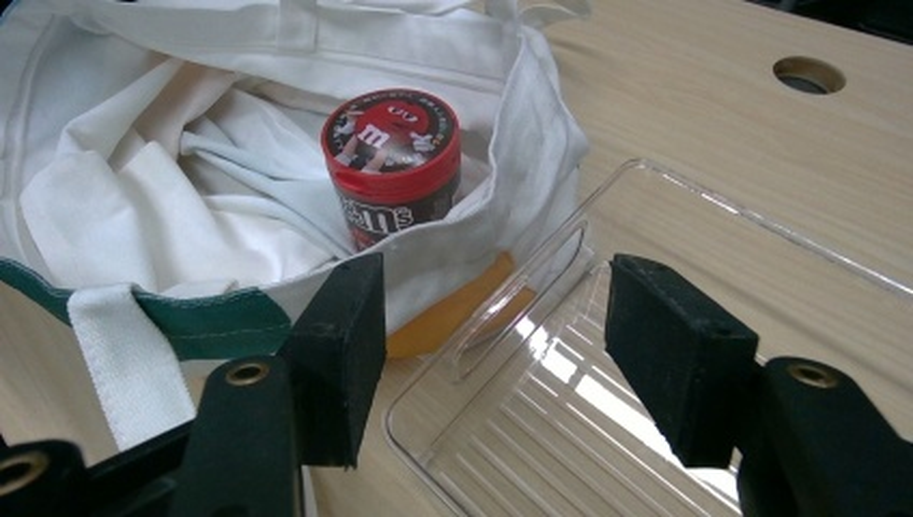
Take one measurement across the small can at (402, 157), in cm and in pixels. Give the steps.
Actual size ≈ 5.7 cm
Edge pixels: (335, 181), (457, 139)
Apparent size = √((457 − 335)² + (181 − 139)²) = 129 px
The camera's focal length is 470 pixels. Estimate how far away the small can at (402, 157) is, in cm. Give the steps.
Distance from the camera = focal length × actual size ÷ apparent size = 470 × 5.7 ÷ 129 = 20.8 cm
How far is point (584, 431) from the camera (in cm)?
21.0
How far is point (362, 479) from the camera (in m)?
0.204
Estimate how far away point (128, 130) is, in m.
0.288
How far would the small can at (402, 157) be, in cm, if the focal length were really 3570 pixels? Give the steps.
Distance from the camera = focal length × actual size ÷ apparent size = 3570 × 5.7 ÷ 129 = 157.7 cm
